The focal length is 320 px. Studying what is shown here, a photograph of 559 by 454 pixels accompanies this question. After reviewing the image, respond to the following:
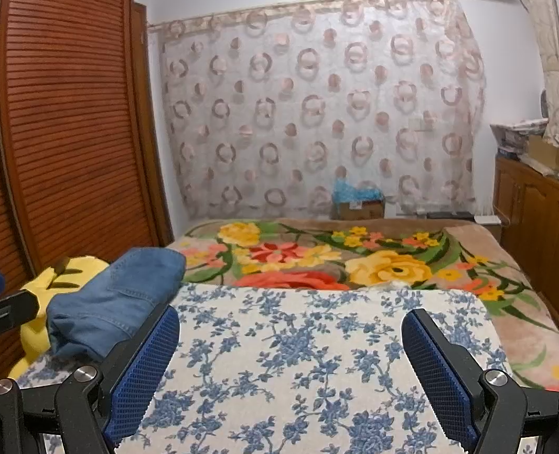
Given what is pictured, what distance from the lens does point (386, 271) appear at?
1.113m

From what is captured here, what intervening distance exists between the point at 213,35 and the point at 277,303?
2.152 metres

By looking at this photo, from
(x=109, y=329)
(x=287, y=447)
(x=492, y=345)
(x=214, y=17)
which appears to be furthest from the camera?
(x=214, y=17)

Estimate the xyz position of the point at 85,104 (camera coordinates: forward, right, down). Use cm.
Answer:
(101.6, -75.0, -46.3)

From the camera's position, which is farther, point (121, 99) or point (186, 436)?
point (121, 99)

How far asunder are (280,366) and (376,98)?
1975mm

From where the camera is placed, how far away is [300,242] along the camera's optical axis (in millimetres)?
1429

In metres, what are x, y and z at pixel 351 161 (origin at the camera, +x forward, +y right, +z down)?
(2.134, 0.485, -0.443)

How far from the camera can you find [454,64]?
1717 mm

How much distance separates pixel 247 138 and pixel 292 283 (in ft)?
4.607

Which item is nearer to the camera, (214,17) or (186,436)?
(186,436)

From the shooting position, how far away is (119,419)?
63 mm

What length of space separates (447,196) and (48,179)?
225.1 cm

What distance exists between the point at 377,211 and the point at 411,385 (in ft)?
5.686

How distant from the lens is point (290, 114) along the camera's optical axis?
2104 millimetres

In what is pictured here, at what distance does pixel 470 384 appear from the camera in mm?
67

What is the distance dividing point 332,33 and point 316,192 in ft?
3.675

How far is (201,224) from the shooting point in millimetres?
1684

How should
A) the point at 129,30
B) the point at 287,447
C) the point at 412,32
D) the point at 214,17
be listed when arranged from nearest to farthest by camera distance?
the point at 287,447 < the point at 129,30 < the point at 412,32 < the point at 214,17

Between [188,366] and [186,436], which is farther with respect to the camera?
[188,366]

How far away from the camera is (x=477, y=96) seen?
1754mm

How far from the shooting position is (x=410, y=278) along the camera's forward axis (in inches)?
41.07

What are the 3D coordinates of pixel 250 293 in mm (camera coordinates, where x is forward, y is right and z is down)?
(562, -52, 117)
